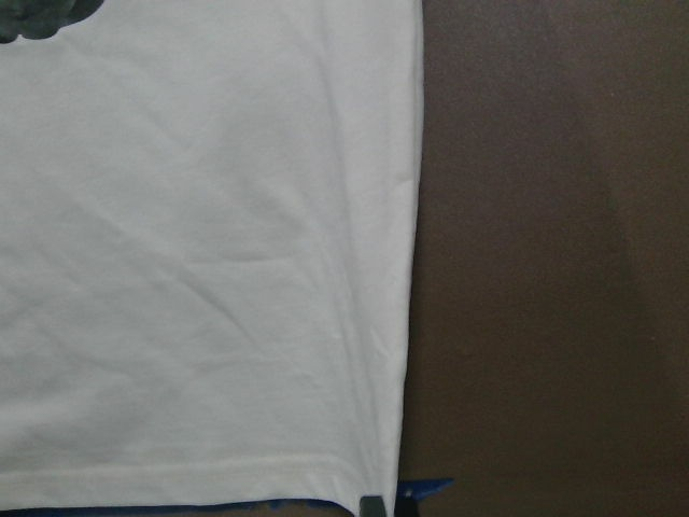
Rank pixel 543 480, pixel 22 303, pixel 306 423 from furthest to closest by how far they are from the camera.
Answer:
1. pixel 22 303
2. pixel 306 423
3. pixel 543 480

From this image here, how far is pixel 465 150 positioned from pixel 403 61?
0.160 ft

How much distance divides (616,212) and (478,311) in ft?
0.226

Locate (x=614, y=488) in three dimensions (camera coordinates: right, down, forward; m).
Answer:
(0.108, 0.093, 0.200)

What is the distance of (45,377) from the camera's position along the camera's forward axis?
25.8cm

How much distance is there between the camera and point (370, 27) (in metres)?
0.228

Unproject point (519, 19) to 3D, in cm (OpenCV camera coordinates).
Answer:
(7.5, -10.3, 21.6)

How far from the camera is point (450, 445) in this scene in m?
0.216

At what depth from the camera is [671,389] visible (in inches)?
7.76

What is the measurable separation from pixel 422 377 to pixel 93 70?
230 millimetres

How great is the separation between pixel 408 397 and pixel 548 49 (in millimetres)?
163

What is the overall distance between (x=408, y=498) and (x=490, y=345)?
77mm

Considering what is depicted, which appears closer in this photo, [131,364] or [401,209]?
[401,209]

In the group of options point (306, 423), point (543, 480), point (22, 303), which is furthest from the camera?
point (22, 303)

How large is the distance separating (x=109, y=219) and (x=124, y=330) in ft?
0.189

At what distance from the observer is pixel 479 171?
217 mm

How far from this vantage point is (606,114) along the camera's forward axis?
206mm

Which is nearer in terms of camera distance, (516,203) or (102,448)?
(516,203)

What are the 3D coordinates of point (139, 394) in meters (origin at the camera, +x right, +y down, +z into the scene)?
(-0.103, 0.069, 0.248)

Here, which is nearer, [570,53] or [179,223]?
[570,53]

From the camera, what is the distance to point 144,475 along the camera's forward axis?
0.804ft

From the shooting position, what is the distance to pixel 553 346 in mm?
208

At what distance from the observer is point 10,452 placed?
257mm
